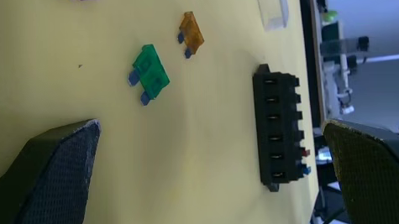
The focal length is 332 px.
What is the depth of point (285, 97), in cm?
26.8
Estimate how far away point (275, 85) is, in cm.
27.2
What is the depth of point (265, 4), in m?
0.333
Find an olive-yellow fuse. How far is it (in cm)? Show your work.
Pixel: (191, 31)
Edges: (182, 19), (196, 52)
Size in the image = √((196 − 182)² + (52 − 19)²) = 36 px
Physical size ≈ 1.8 cm
Depth = focal length × physical size ÷ size in the image = 332 × 1.8 ÷ 36 = 16.6 cm
